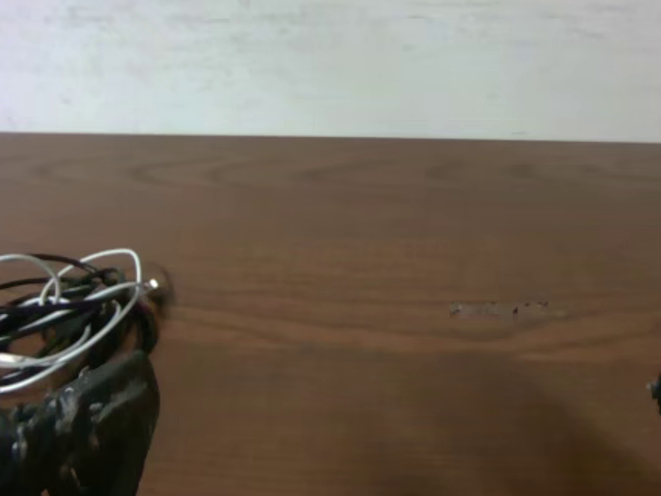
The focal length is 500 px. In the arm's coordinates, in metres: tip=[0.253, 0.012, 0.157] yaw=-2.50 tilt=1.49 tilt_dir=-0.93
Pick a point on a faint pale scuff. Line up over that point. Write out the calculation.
Faint pale scuff: pixel (501, 310)
Where the gripper would land: below the picture
Offset right in the picture ≈ 0.070 m
Offset up in the picture ≈ 0.210 m
Picture right, in the arm's axes = (cos(yaw), sin(yaw)) = (cos(-2.50), sin(-2.50)) = (-0.801, -0.598)
Picture up, in the arm's axes = (-sin(yaw), cos(yaw)) = (0.598, -0.801)
Move = offset right × picture right + offset up × picture up = 0.070 × (-0.801, -0.598) + 0.210 × (0.598, -0.801) = (0.070, -0.210) m
New position = tip + move = (0.253, 0.012) + (0.070, -0.210) = (0.323, -0.198) m
Distance to move = √(0.070² + (-0.210)²) = 0.221 m
Lined up already (within 0.02 m)? 0.221 ≥ 0.02, so no
